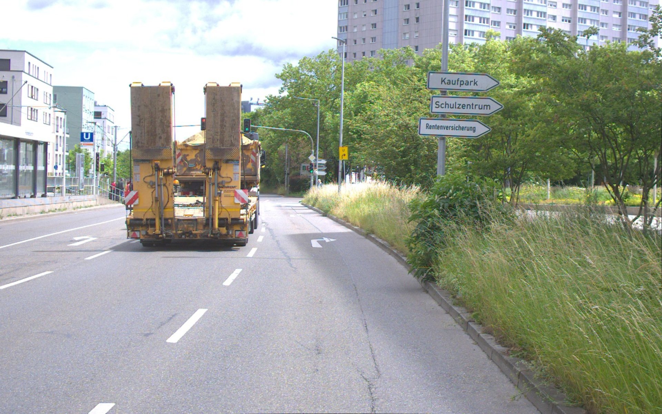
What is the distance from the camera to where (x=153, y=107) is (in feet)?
78.5

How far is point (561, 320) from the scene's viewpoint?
7.83m

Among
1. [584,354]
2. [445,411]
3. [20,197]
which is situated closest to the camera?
[584,354]

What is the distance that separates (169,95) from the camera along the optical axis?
78.6 ft

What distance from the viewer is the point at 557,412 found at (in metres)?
7.54

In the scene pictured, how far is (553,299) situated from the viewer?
923 cm

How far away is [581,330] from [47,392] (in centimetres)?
388

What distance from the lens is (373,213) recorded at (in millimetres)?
36085

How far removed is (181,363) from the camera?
10.1 m

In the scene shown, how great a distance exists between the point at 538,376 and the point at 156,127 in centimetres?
1650

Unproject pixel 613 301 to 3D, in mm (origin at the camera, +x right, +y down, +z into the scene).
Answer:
(1908, 654, 7912)

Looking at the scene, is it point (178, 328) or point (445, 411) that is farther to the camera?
point (178, 328)

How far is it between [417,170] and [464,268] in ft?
142

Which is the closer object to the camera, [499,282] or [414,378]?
[414,378]

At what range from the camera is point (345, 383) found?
921 cm

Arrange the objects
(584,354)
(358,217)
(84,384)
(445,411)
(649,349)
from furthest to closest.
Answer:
1. (358,217)
2. (84,384)
3. (445,411)
4. (584,354)
5. (649,349)

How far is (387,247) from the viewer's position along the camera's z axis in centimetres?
2658

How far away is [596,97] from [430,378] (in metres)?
8.76

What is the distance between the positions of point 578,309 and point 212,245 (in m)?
19.5

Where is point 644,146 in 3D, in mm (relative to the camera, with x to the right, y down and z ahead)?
(4728, -831, 17706)

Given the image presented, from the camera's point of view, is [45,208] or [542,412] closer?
[542,412]

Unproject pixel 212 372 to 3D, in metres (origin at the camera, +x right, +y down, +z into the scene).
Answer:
(-0.95, 1.37, 9.61)

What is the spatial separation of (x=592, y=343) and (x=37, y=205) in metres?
41.0
